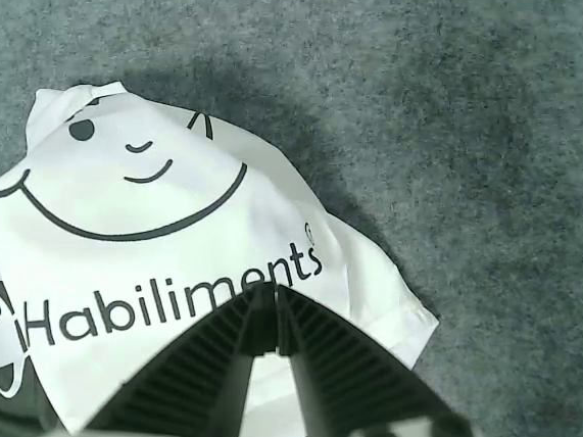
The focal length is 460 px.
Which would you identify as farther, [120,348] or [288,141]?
[288,141]

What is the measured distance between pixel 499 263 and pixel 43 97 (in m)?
0.278

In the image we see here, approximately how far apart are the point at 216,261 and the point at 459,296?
15.1 centimetres

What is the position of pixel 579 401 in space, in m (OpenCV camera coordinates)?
(0.162, 0.103, 0.256)

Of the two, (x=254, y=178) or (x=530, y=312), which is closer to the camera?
(x=254, y=178)

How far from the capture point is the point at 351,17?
10.70 inches

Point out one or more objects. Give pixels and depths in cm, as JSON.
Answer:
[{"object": "grey worktop", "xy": [468, 123], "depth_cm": 26.3}, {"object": "white shirt", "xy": [233, 226], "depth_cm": 19.5}]

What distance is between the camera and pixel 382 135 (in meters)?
0.270

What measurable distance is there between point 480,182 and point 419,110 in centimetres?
5.4

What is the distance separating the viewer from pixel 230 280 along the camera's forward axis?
0.190 metres

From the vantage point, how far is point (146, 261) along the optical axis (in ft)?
0.602

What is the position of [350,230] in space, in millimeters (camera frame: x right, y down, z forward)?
(32, 6, 249)

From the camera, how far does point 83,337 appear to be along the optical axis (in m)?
0.186

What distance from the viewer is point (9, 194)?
18.0 centimetres

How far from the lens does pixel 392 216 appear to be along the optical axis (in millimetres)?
269

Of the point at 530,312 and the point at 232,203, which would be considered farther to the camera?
the point at 530,312

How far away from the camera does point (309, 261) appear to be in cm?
21.3

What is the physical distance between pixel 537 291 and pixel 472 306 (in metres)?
0.037
